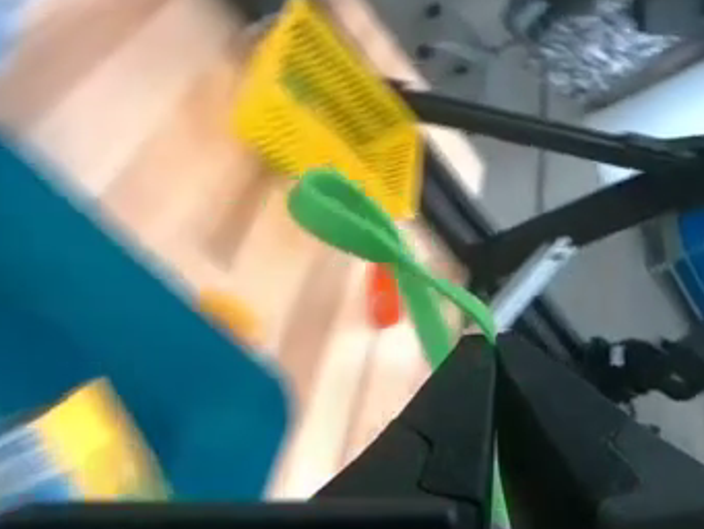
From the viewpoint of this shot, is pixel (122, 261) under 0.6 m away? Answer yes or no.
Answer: Yes.
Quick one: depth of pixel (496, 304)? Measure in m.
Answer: Around 0.621 m.
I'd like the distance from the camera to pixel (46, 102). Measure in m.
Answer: Around 0.369 m.
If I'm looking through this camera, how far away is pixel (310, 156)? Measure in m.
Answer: Around 0.471 m.
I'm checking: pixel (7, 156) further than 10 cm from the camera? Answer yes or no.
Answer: Yes.
